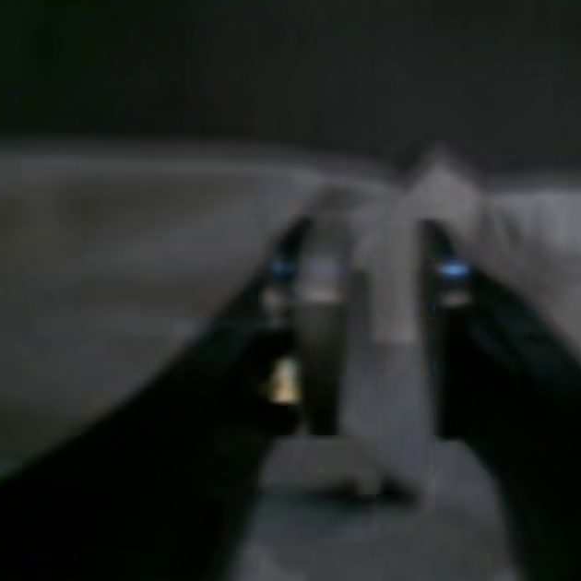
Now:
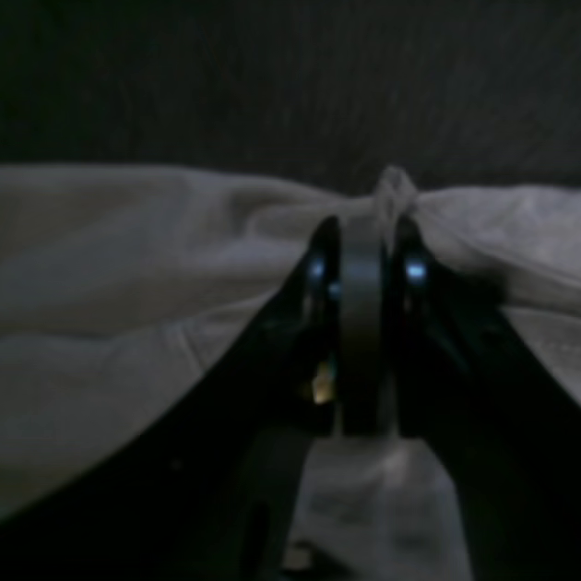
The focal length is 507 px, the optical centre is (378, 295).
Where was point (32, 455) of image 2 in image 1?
[140, 379]
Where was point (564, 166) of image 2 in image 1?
[580, 150]
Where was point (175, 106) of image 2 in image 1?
[283, 99]
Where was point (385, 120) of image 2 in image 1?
[446, 113]
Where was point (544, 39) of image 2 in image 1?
[565, 57]
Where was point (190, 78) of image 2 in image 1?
[296, 79]
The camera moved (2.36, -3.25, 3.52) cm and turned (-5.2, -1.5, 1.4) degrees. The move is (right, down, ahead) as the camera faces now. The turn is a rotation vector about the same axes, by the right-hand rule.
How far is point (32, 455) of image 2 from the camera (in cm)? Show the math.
Match in image 1: (140, 379)
Lens distortion: small
Without the rotation = (140, 379) rotated by (5.2, 1.5, -1.4) degrees = (160, 337)
Shift in x = 160 - 32 = 128 px
Pixels from centre = 160 - 378 = -218 px
Depth = (focal length * move right - pixels from centre * move ahead) / shift = (507 * 2.36 - (-218) * 3.52) / 128 = (1196.52 - (-767.36)) / 128 = 1963.88 / 128 = 15.3 cm
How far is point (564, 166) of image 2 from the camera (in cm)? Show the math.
Match in image 1: (580, 150)
Lens distortion: small
Without the rotation = (580, 150) rotated by (5.2, 1.5, -1.4) degrees = (598, 91)
Shift in y = 91 - 166 = -75 px
Pixels from centre = 91 - 295 = -204 px
Depth = (focal length * move down - pixels from centre * move ahead) / shift = (507 * (-3.25) - (-204) * 3.52) / (-75) = (-1647.75 - (-718.08)) / (-75) = -929.67 / (-75) = 12.4 cm
